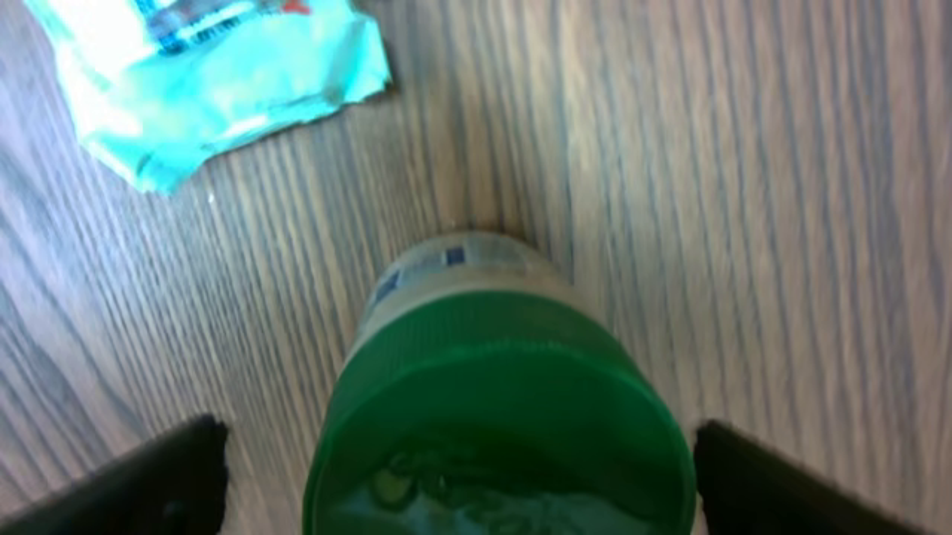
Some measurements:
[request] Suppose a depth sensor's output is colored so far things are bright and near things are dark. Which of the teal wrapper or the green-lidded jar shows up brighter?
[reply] the teal wrapper
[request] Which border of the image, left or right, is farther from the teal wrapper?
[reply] right
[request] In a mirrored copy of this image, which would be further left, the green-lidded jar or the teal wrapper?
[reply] the green-lidded jar
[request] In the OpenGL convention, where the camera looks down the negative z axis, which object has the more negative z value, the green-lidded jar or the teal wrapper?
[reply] the teal wrapper
